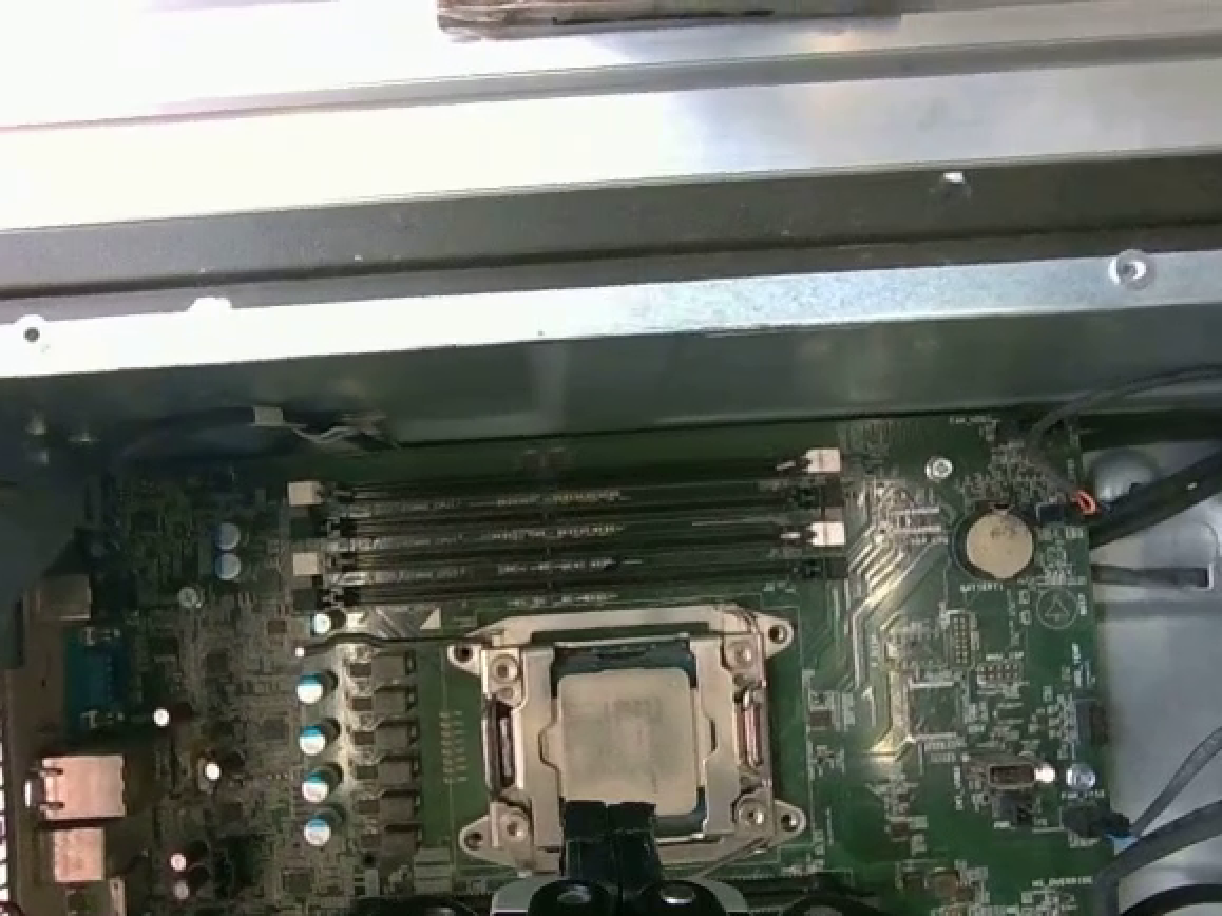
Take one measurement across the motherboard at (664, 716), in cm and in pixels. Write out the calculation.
Real span ≈ 30.0 cm
Endpoints: (71, 735), (1100, 703)
Span in the image = √((1100 - 71)² + (735 - 703)²) = 1029 px
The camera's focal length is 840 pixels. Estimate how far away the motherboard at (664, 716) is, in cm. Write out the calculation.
Distance = focal length × real span / span in the image = 840 × 30.0 / 1029 = 24.5 cm
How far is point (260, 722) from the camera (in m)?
0.251
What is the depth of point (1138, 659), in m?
0.262
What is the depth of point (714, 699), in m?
0.242
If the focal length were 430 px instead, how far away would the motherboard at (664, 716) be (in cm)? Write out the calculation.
Distance = focal length × real span / span in the image = 430 × 30.0 / 1029 = 12.5 cm
